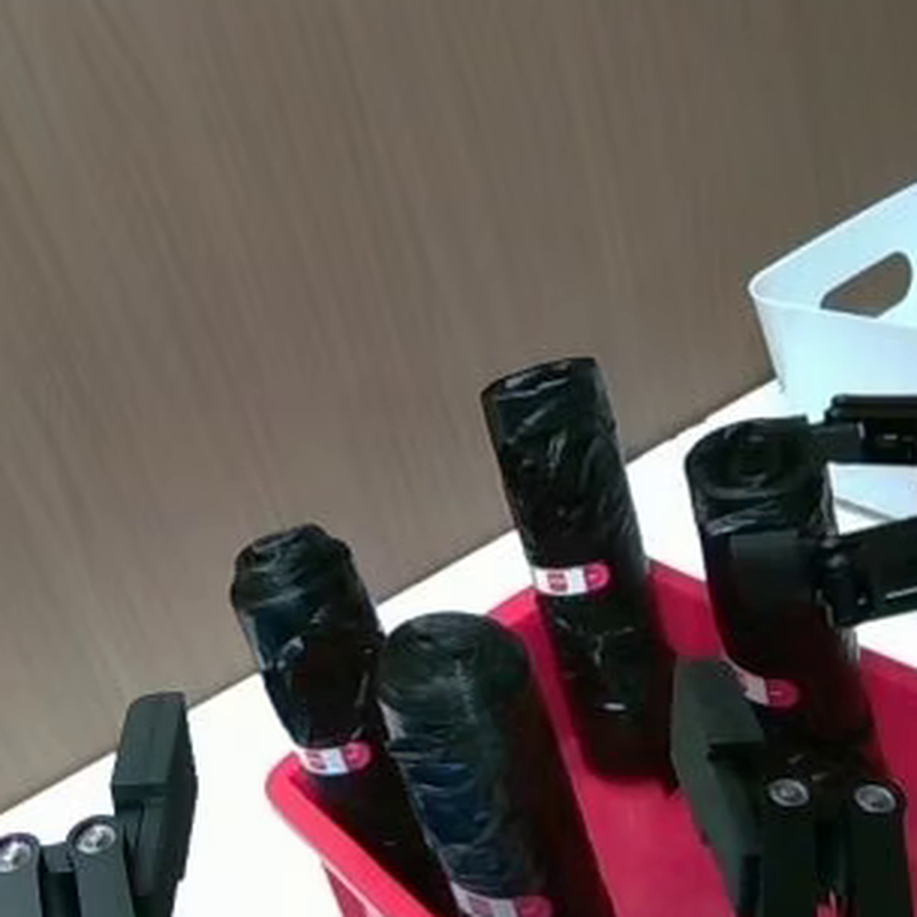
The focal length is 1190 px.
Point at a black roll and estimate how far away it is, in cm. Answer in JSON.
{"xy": [470, 798], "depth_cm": 29.9}
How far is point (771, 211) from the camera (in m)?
0.723
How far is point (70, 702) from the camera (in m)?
0.578
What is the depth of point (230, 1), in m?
0.548
